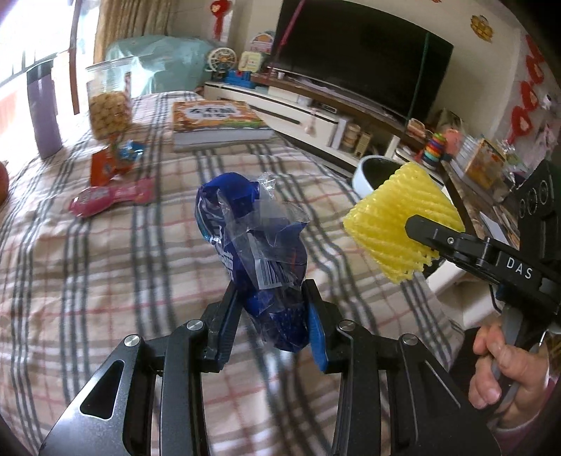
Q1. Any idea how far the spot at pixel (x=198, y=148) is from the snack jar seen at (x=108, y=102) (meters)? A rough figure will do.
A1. 0.21

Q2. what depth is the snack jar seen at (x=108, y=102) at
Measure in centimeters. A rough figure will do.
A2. 25

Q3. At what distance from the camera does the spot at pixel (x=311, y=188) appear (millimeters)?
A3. 251

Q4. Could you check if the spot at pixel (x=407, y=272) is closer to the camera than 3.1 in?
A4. nope

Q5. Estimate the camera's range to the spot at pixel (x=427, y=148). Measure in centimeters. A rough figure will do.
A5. 100

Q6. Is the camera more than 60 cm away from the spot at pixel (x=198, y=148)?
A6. nope

